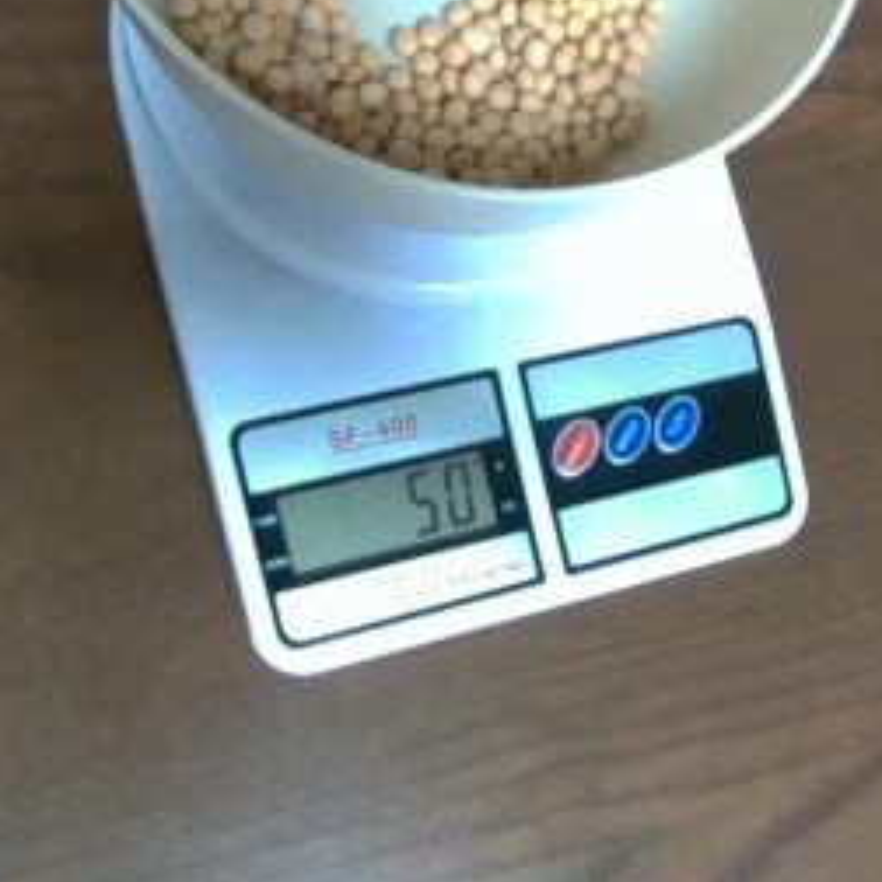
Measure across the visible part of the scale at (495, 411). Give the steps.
Actual size ≈ 14.9 cm
Edges: (181, 349), (738, 210)
Size in pixels = √((738 − 181)² + (349 − 210)²) = 574 px
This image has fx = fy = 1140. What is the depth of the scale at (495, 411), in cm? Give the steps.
Distance = focal length × actual size / size in pixels = 1140 × 14.9 / 574 = 29.6 cm
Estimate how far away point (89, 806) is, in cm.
26.8
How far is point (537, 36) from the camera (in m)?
0.275
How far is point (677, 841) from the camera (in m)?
0.304
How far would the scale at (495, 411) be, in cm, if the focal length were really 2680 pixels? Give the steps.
Distance = focal length × actual size / size in pixels = 2680 × 14.9 / 574 = 69.6 cm
